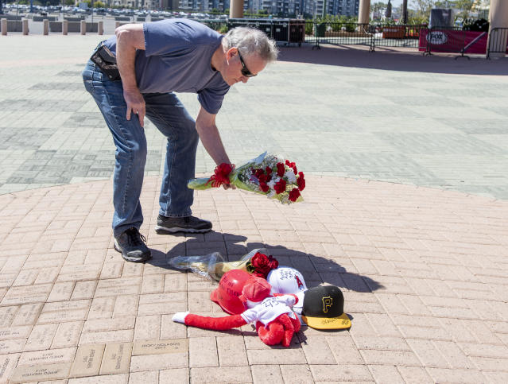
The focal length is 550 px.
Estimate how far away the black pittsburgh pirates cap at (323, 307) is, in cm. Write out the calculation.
Endpoints: (301, 318), (350, 318)
Actual size ≈ 27.5 cm
Size in the image = 350 - 301 = 49 px
Depth = focal length · actual size / size in the image = 550 · 27.5 / 49 = 308.7 cm
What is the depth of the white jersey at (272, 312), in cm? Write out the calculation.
Endpoints: (240, 314), (296, 303)
Actual size ≈ 31.4 cm
Size in the image = √((296 - 240)² + (314 - 303)²) = 57 px
Depth = focal length · actual size / size in the image = 550 · 31.4 / 57 = 303.0 cm
